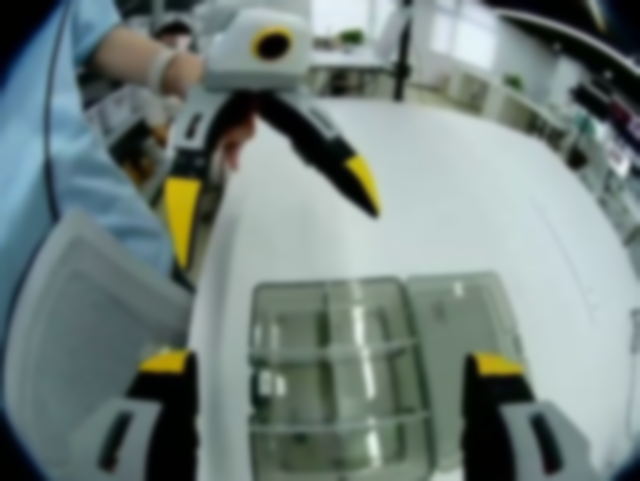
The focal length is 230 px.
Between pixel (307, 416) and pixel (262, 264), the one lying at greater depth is pixel (262, 264).
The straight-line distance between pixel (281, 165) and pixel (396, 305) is 278 mm.
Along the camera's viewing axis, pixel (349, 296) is 189 mm out.
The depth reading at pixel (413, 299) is 178 mm.
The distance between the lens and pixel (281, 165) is 357 mm.
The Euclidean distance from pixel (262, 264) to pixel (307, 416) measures 155 mm.
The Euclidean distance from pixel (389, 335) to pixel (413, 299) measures 38 mm.
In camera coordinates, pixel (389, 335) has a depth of 183 mm.
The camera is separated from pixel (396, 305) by 175 mm.
